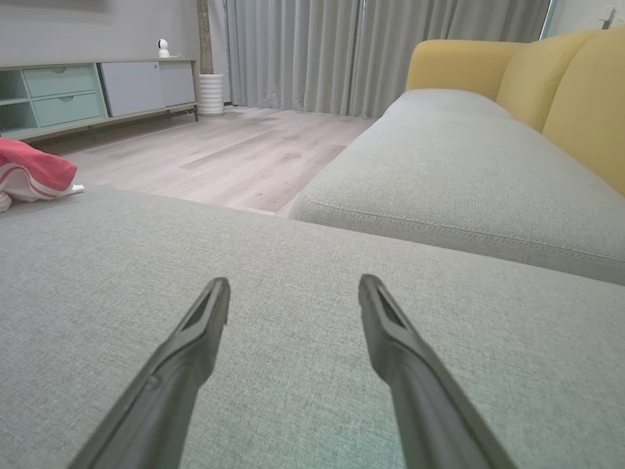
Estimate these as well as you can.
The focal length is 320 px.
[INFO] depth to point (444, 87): 2.44 m
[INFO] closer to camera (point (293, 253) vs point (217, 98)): point (293, 253)
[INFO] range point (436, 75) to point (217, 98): 1.99 m
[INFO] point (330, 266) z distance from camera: 0.25 m
